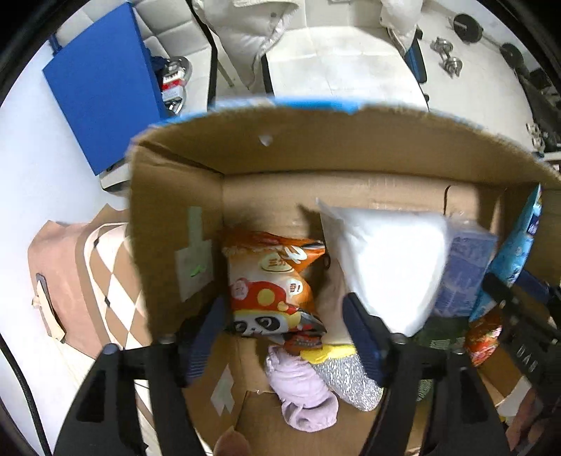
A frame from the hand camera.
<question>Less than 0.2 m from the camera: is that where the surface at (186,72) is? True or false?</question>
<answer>false</answer>
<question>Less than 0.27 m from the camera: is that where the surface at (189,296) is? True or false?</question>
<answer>true</answer>
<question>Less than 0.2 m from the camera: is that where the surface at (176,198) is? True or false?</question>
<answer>true</answer>
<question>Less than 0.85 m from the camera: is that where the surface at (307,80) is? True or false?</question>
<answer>true</answer>
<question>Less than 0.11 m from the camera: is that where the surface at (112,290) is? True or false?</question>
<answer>false</answer>
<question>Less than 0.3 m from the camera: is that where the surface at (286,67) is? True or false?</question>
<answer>false</answer>
